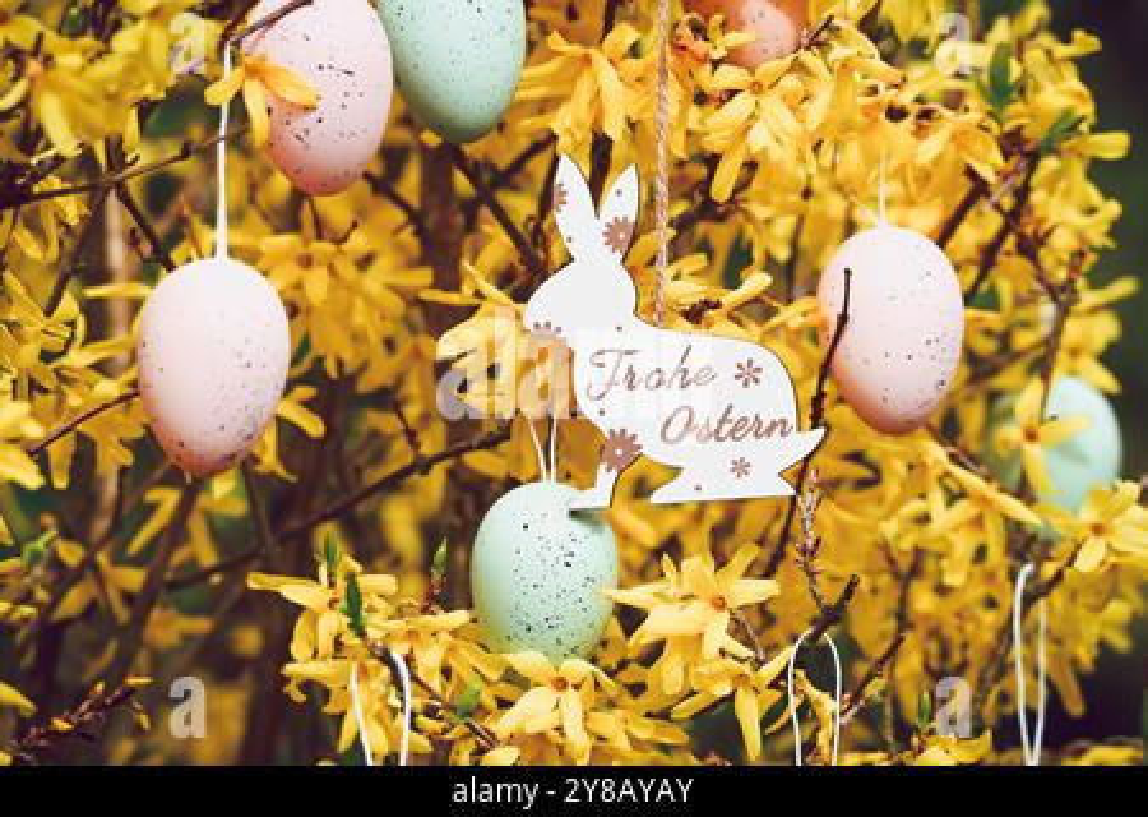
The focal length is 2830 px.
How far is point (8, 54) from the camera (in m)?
0.618
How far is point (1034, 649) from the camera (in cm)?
85.2
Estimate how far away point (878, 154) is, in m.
0.693
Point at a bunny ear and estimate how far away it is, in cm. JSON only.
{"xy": [575, 208], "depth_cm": 64.2}
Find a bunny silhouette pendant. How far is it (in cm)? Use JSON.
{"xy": [659, 371], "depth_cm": 64.0}
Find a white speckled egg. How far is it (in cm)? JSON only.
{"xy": [213, 363], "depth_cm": 61.3}
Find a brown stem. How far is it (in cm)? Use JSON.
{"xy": [350, 504], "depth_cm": 76.6}
